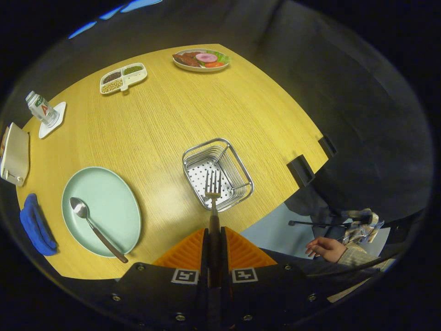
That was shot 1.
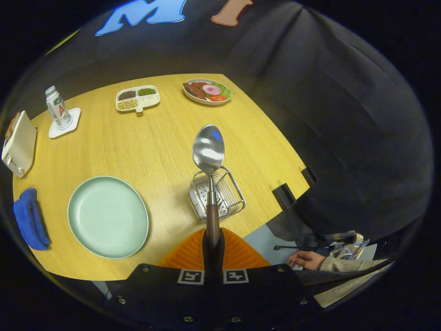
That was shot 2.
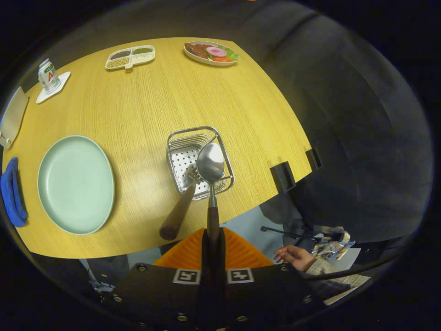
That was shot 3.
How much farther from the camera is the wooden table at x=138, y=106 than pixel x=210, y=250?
6.9 in

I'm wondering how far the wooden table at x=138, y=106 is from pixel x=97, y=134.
4.7 in

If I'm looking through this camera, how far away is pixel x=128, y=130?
10.1 in

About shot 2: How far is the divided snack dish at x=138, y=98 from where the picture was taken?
17.0 in

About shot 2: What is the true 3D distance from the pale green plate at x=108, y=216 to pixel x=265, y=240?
44.3 in

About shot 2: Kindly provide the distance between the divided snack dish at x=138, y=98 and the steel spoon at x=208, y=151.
19.2 in

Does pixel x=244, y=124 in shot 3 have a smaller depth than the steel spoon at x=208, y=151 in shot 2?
no

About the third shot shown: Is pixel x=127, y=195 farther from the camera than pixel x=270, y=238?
no

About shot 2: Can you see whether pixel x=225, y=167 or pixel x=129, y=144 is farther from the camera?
pixel x=129, y=144

